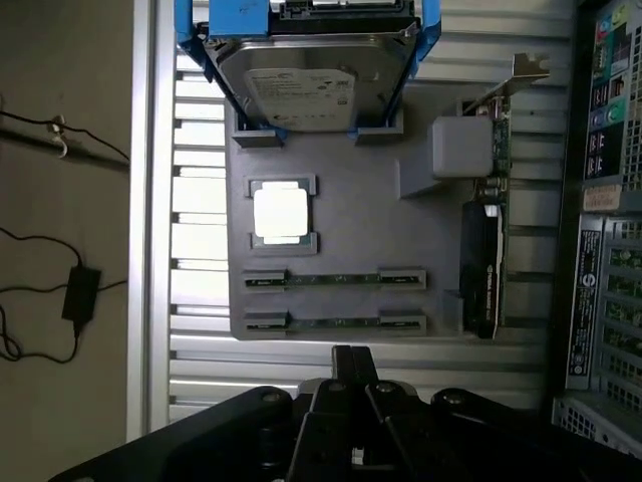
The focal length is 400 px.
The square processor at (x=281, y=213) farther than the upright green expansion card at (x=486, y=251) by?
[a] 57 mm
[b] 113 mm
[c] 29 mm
a
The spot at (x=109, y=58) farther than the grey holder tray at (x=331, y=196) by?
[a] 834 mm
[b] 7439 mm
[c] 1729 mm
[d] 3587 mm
a
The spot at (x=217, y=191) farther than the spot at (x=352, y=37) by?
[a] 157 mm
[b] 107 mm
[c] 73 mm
a
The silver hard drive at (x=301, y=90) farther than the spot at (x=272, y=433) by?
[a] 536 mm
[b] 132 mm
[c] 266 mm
b
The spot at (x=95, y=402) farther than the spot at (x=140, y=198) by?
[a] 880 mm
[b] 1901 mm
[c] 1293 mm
a
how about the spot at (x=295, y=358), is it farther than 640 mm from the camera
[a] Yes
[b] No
b
